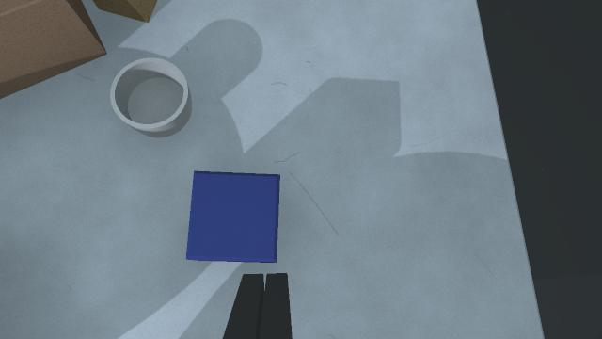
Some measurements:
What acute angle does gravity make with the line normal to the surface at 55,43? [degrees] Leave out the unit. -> 90
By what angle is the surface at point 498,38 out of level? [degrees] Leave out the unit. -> 0
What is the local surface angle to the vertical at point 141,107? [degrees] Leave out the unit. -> 90
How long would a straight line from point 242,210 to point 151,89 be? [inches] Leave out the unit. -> 3
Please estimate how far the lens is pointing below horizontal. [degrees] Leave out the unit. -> 76
